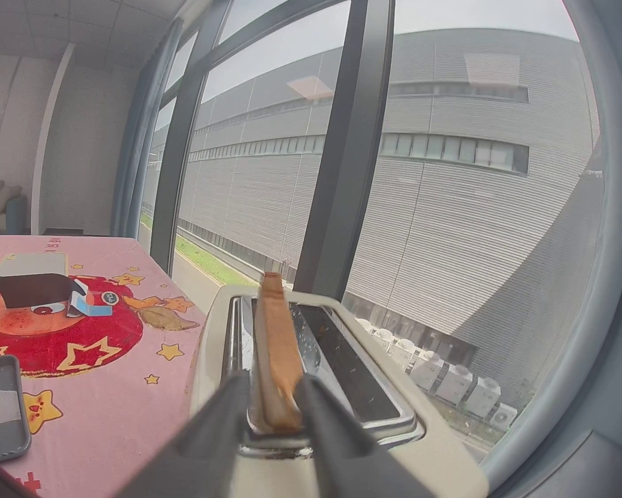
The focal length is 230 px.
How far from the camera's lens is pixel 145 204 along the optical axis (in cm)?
190.0

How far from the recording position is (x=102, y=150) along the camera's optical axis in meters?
2.27

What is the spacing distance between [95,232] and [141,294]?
3449 millimetres

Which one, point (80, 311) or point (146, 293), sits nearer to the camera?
point (80, 311)

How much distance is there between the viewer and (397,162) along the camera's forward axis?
51.8 centimetres

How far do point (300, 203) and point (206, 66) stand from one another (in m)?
1.51

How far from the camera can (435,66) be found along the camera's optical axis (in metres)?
0.45

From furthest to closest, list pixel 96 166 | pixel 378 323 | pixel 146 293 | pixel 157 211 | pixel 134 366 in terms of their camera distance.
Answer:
pixel 96 166 → pixel 157 211 → pixel 378 323 → pixel 146 293 → pixel 134 366

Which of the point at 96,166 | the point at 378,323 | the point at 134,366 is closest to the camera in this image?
the point at 134,366

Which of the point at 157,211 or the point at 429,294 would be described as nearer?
the point at 429,294

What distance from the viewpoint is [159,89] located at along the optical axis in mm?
1663

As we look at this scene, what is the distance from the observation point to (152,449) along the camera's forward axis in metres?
0.14

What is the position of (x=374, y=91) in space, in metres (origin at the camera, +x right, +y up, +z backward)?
(0.179, 0.412, -0.535)

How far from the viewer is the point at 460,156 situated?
17.29 inches

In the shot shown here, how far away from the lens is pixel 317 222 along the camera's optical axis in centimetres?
57.5

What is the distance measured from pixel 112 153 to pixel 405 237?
379.6cm

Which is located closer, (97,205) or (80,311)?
(80,311)

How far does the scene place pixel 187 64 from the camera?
1293 millimetres

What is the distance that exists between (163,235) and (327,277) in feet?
4.71

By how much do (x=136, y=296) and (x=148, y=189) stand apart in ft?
6.61

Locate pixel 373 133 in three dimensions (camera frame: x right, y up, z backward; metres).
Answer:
(0.167, 0.298, -0.561)

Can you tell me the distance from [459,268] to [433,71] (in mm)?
475

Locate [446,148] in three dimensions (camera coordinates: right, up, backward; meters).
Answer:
(0.305, 0.221, -0.456)
